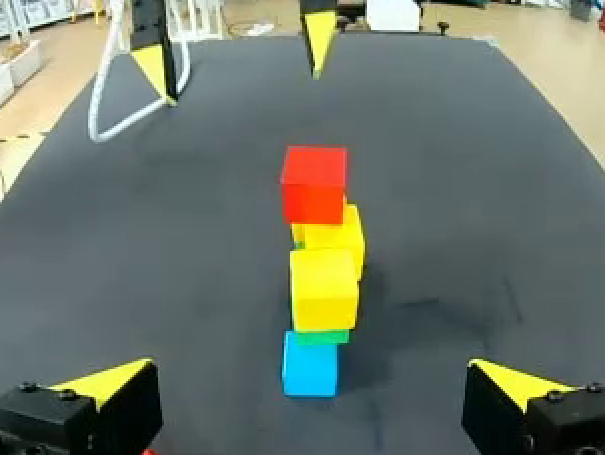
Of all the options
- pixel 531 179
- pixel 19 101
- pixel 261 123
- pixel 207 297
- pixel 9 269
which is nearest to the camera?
pixel 207 297

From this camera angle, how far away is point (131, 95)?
1.768 feet

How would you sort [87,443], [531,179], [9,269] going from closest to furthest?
[87,443] → [9,269] → [531,179]

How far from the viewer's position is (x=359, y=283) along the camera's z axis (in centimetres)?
30.5

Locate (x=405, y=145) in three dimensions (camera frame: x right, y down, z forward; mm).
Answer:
(106, -85, 425)

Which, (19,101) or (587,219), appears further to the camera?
(19,101)

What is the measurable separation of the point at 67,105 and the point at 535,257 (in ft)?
8.522

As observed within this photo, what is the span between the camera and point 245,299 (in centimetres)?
29.9

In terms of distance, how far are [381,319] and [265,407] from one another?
99 millimetres

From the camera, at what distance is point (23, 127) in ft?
6.775

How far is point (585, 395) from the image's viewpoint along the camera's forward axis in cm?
6.5

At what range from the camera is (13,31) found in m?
3.105

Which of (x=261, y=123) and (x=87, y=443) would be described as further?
(x=261, y=123)

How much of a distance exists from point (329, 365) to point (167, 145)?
1.039 ft

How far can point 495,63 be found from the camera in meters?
0.583

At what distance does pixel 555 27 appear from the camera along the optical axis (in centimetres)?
305.6

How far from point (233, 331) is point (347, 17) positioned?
2.973 metres

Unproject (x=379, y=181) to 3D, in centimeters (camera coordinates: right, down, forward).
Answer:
(7.1, -4.3, 38.7)

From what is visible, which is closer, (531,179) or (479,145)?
(531,179)

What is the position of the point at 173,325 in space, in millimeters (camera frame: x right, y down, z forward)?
(-91, 69, 284)

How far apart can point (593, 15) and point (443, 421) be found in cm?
505.6

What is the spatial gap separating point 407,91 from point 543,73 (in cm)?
243.9

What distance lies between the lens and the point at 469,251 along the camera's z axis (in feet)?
1.051
